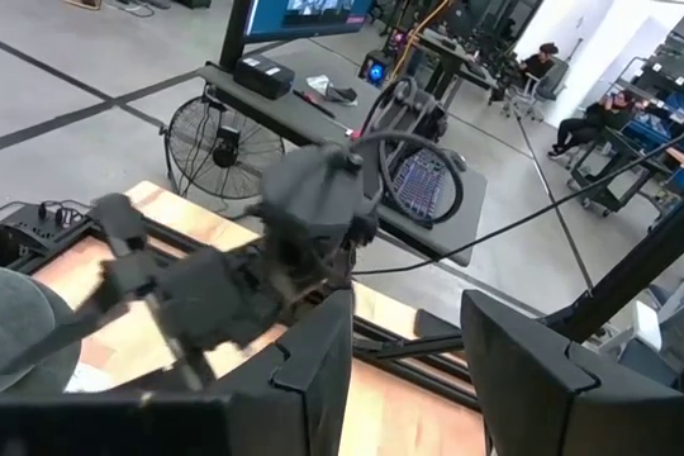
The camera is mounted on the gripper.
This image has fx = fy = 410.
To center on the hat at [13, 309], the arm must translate left.
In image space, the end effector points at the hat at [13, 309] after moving down.
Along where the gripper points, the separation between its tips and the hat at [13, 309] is 17.0 centimetres.
